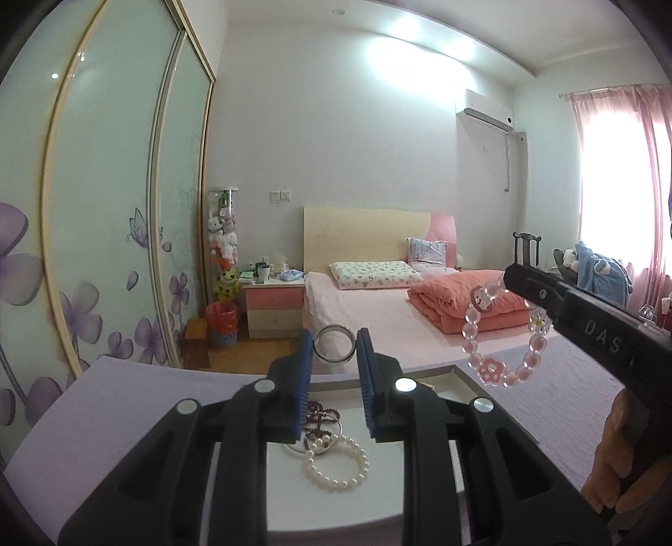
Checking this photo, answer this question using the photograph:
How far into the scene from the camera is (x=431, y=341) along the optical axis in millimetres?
1128

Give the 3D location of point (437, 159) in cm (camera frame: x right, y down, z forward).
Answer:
(101.7, -114.8, 226.2)

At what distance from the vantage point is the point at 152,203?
109.8cm

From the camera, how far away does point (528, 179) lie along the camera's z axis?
2.36 meters

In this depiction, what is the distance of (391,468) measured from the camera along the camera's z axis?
21.7 cm

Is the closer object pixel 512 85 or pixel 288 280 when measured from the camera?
pixel 288 280

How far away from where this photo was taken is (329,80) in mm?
1903

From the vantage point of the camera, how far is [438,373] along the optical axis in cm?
36.3

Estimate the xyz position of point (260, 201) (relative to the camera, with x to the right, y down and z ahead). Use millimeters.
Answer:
(-632, -613, 2055)

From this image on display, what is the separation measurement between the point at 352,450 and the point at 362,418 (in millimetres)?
57

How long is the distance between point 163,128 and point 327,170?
140.3 centimetres

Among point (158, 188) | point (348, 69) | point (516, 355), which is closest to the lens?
point (516, 355)

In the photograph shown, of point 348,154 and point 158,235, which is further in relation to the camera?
point 348,154

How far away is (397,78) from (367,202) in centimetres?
139.0

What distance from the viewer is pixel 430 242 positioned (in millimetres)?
2232

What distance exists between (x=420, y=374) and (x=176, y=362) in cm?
154.4

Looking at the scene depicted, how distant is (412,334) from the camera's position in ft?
3.96

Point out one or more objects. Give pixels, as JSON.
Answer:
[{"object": "thin silver metal ring", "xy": [335, 343]}]
